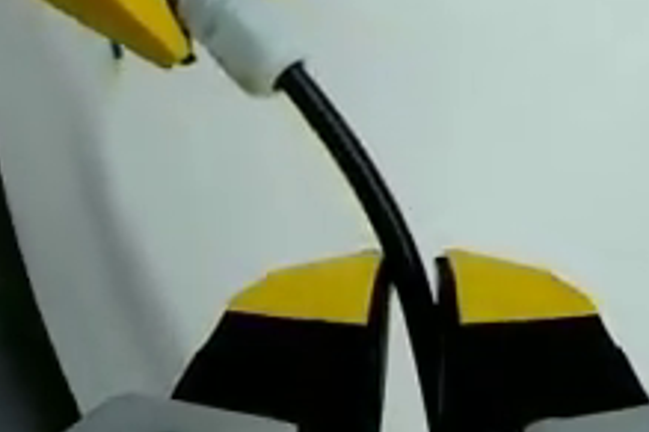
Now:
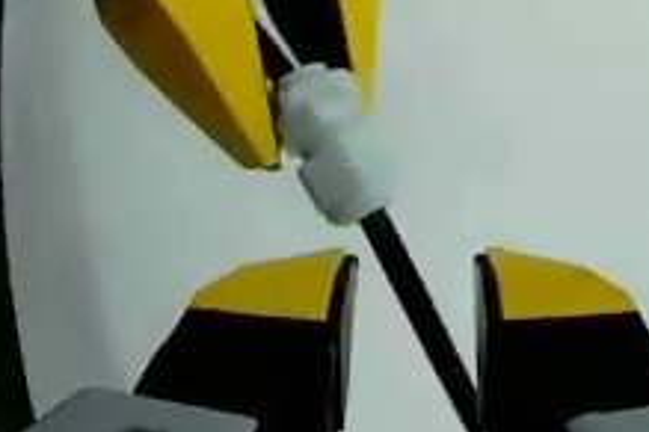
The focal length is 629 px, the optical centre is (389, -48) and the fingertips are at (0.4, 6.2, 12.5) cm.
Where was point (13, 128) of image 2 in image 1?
[11, 162]
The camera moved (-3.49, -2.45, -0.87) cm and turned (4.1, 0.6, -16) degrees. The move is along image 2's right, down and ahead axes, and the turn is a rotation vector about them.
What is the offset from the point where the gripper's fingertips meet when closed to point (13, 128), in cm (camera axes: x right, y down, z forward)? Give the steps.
In image 1: (11, 162)
Lens distortion: too large to triangulate
Estimated depth ≈ 28.5 cm
Right of the camera ≈ -20.2 cm
Down from the camera ≈ 9.5 cm
Offset = (right, down, depth) − fingertips = (-20.2, 9.5, 28.5) − (0.4, 6.2, 12.5) = (-20.6, 3.3, 16.0) cm
Between the fingers? no
